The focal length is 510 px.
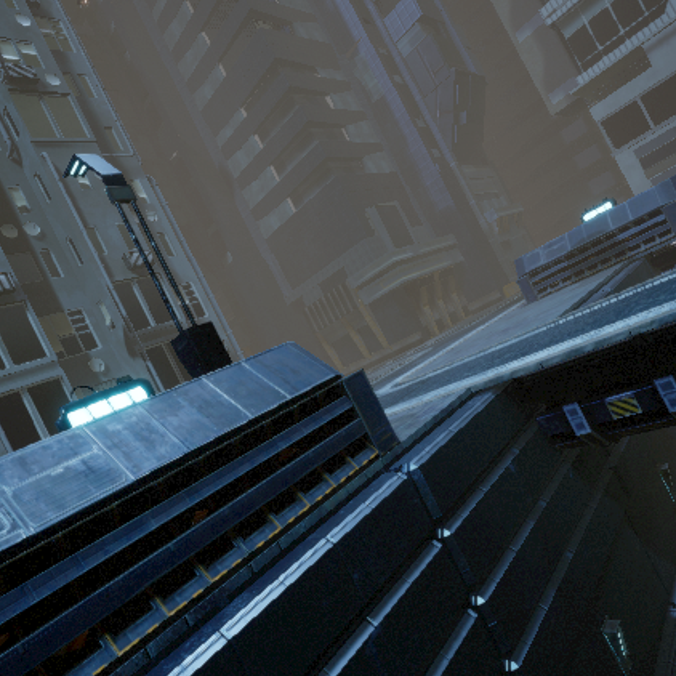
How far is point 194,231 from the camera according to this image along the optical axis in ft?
139

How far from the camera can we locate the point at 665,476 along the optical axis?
1345 centimetres

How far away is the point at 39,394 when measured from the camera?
1675 centimetres

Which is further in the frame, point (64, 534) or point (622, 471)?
point (622, 471)

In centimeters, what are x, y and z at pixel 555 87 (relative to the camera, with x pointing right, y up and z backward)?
(1766, 2057, -4707)

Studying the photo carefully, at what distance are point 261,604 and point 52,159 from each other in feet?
72.7

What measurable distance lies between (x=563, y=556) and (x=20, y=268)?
20.8m

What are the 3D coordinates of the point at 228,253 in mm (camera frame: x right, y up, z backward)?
(-9162, 6713, -41844)

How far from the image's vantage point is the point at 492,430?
8.25 meters

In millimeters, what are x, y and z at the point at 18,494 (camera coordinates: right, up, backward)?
(-2713, -1328, -3968)

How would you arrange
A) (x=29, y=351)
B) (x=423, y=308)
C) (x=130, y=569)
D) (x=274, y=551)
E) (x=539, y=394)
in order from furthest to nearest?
(x=423, y=308) > (x=29, y=351) > (x=539, y=394) > (x=274, y=551) > (x=130, y=569)

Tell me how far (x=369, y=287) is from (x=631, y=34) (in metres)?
26.3

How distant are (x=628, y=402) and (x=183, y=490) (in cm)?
702

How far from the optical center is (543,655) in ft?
22.6

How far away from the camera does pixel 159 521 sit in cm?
441

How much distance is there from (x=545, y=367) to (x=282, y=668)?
6.47m

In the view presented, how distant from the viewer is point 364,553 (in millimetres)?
5386

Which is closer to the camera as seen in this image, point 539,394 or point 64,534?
point 64,534

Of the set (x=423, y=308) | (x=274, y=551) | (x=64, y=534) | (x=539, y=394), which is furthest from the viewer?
(x=423, y=308)

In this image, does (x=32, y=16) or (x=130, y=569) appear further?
(x=32, y=16)

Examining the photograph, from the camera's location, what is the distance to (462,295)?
43.9 m

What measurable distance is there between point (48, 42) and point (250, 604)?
98.7 ft

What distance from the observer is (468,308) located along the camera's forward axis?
43.8 meters
